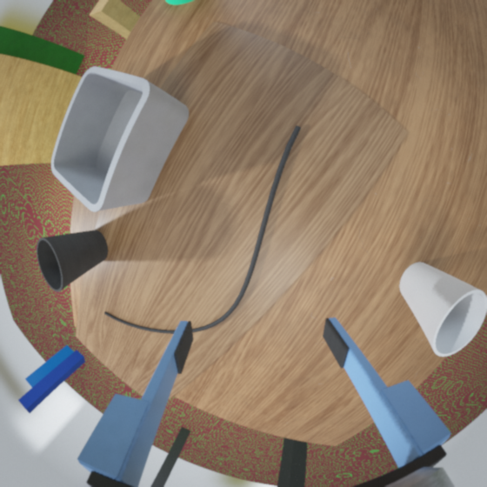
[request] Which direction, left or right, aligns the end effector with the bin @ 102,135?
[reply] Left for the bin @ 102,135.
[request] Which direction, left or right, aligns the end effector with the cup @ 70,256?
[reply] Left for the cup @ 70,256.
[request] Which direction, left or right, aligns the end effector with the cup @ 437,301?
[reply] Right for the cup @ 437,301.
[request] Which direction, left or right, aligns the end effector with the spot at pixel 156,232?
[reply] Left for the spot at pixel 156,232.
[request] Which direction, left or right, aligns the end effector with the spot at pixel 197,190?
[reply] Left for the spot at pixel 197,190.
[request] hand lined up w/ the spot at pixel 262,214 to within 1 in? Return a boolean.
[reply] False
